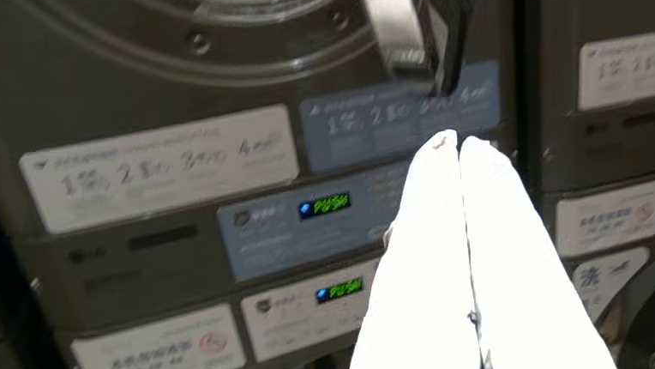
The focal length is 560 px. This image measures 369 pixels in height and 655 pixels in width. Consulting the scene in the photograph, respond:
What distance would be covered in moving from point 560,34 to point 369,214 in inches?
14.28

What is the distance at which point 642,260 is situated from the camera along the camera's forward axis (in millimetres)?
921

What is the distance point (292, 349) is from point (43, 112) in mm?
430

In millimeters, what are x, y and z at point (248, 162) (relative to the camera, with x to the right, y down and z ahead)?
(-91, -26, 693)

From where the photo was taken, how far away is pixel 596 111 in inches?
31.17

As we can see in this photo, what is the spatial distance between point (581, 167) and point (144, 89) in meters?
0.62

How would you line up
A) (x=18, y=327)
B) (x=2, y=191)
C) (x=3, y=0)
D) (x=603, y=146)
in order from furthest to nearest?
(x=603, y=146) > (x=18, y=327) > (x=2, y=191) > (x=3, y=0)

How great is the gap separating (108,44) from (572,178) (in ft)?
2.14

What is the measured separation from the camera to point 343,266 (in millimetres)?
779

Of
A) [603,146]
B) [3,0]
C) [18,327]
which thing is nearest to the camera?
[3,0]

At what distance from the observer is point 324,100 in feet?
2.27

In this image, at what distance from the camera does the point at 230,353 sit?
0.78 m

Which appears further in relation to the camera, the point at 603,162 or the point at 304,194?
the point at 603,162

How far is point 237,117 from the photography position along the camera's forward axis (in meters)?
0.67

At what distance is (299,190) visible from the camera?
0.72 m

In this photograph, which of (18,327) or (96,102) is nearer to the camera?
(96,102)

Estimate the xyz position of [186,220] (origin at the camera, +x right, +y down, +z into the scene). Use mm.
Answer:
(-164, 43, 699)

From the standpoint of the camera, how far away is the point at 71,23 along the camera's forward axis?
61.1 cm

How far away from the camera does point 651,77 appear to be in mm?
784

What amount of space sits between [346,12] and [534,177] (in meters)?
0.40

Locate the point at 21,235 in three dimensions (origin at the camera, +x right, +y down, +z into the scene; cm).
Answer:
(-33.5, 5.7, 67.6)

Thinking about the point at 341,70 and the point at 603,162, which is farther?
the point at 603,162

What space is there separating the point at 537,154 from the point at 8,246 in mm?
722
